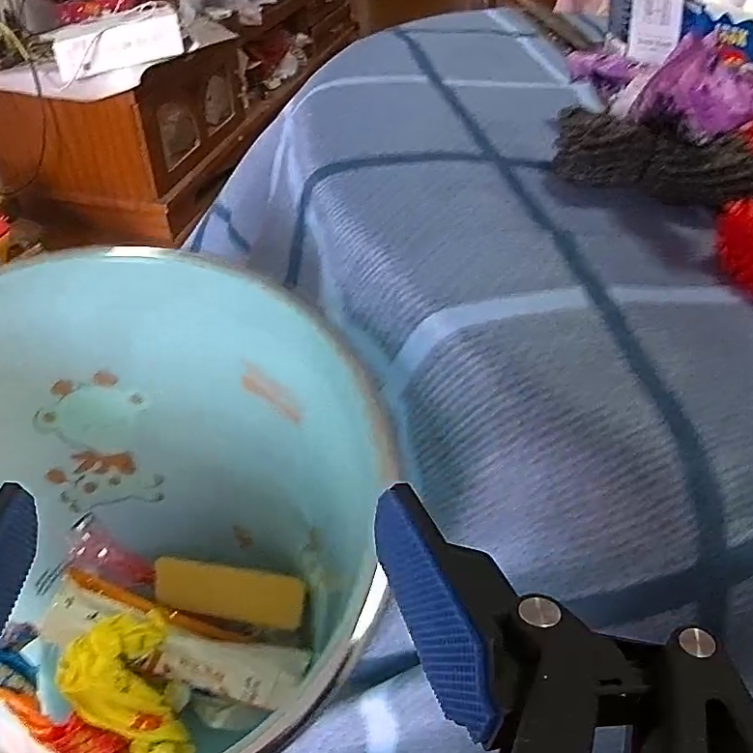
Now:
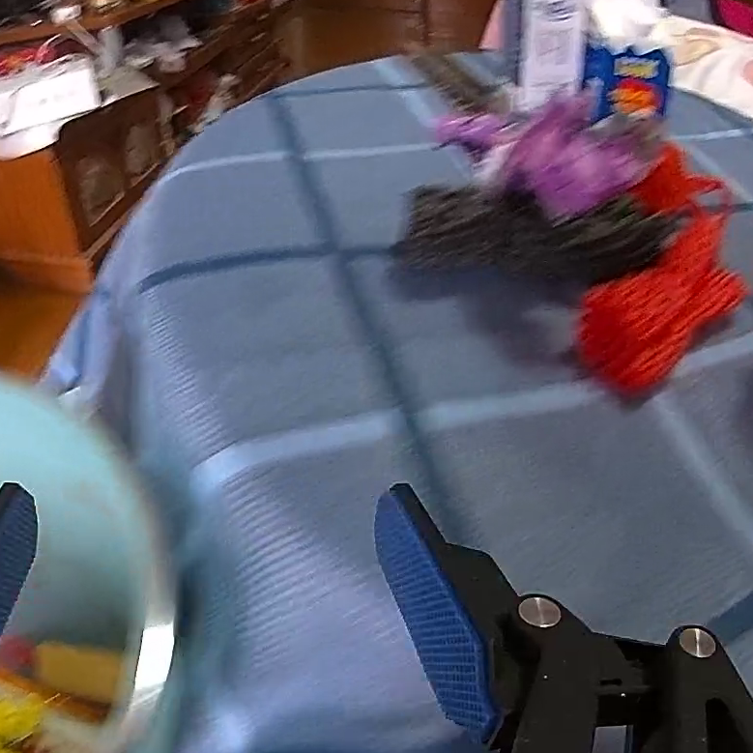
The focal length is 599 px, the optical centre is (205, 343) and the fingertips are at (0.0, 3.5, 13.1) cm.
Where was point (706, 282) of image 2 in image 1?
out of view
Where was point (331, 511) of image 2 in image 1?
[549, 366]
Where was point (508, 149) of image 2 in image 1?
[646, 79]
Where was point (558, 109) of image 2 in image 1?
[696, 44]
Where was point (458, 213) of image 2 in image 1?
[610, 129]
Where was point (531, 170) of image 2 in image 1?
[675, 95]
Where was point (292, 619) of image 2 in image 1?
[519, 470]
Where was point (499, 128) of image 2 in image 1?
[630, 65]
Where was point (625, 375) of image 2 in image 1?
out of view
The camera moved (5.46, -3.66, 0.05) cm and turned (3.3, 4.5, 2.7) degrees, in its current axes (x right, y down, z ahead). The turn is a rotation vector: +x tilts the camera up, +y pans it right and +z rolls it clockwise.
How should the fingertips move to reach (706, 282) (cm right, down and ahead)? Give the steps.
Same point in image 1: out of view, so can't triangulate
Estimated depth ~ 19.1 cm
Right of the camera ~ 21.8 cm
Down from the camera ~ -2.7 cm
Offset = (right, down, depth) - fingertips = (21.8, -2.7, 19.1) - (0.0, 3.5, 13.1) = (21.8, -6.2, 6.0) cm
Between the fingers? no
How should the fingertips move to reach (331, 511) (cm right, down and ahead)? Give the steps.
Same point in image 1: (549, 366)
Lens distortion: too large to triangulate
Estimated depth ~ 16.4 cm
Right of the camera ~ 3.6 cm
Down from the camera ~ 4.8 cm
Offset = (right, down, depth) - fingertips = (3.6, 4.8, 16.4) - (0.0, 3.5, 13.1) = (3.6, 1.3, 3.3) cm
Between the fingers? no
